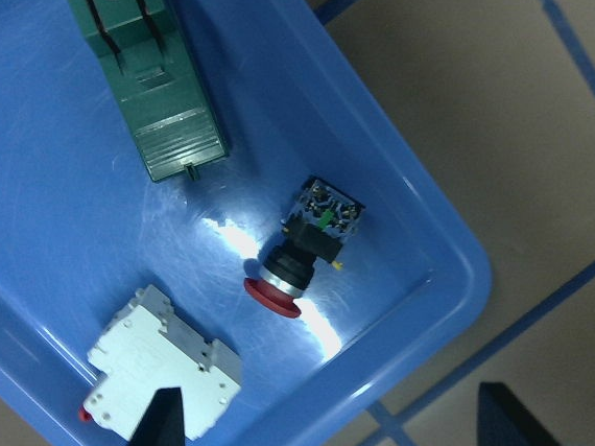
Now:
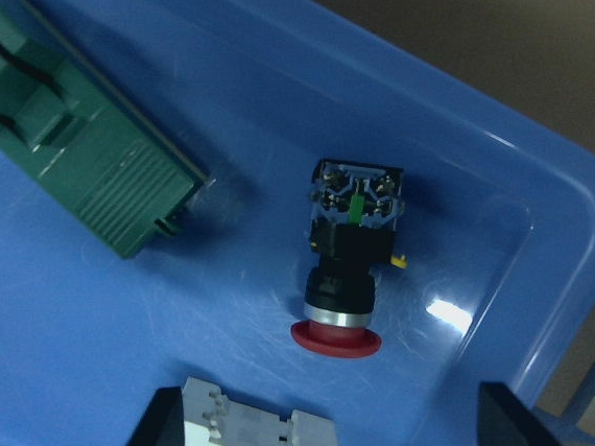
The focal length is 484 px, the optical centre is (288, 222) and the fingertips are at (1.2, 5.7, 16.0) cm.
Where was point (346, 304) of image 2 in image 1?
[291, 277]
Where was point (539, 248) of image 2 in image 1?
[427, 295]
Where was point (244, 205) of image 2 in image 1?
[246, 180]
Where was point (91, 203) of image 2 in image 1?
[148, 132]
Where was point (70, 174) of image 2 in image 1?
[143, 108]
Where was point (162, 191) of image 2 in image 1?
[200, 147]
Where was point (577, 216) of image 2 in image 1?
[459, 284]
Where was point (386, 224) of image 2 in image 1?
[340, 237]
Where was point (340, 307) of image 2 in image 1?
[287, 278]
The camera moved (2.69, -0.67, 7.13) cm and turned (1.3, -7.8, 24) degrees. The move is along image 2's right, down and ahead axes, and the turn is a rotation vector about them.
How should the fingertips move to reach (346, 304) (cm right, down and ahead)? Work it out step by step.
Match in image 1: (291, 277)
Lens distortion: small
With the camera's turn undone = (291, 277) rotated by (-1.3, 7.8, -24) degrees = (380, 269)
Shift in y = 269 − 304 = -35 px
Pixels from centre = 269 − 222 = 47 px
Depth = (focal length × move down − pixels from centre × move ahead) ÷ shift = (484 × (-0.67) − 47 × 7.13) ÷ (-35) = (-324.28 − 335.11) ÷ (-35) = -659.39 ÷ (-35) = 18.8 cm
Right of the camera = (x − centre x) × depth ÷ focal length = (346 − 288) × 18.8 ÷ 484 = 2.3 cm
Down from the camera = (y − centre y) × depth ÷ focal length = (304 − 222) × 18.8 ÷ 484 = 3.2 cm
Offset = (right, down, depth) − fingertips = (2.3, 3.2, 18.8) − (1.2, 5.7, 16.0) = (1.1, -2.5, 2.8) cm
Between the fingers? no
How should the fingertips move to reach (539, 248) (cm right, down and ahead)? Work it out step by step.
Match in image 1: (427, 295)
Lens distortion: small
With the camera's turn undone = (427, 295) rotated by (-1.3, 7.8, -24) degrees = (522, 230)
Shift in y = 230 − 248 = -18 px
Pixels from centre = 230 − 222 = 8 px
Depth = (focal length × move down − pixels from centre × move ahead) ÷ shift = (484 × (-0.67) − 8 × 7.13) ÷ (-18) = (-324.28 − 57.04) ÷ (-18) = -381.32 ÷ (-18) = 21.2 cm
Right of the camera = (x − centre x) × depth ÷ focal length = (539 − 288) × 21.2 ÷ 484 = 11.0 cm
Down from the camera = (y − centre y) × depth ÷ focal length = (248 − 222) × 21.2 ÷ 484 = 1.1 cm
Offset = (right, down, depth) − fingertips = (11.0, 1.1, 21.2) − (1.2, 5.7, 16.0) = (9.8, -4.6, 5.2) cm
Between the fingers? no
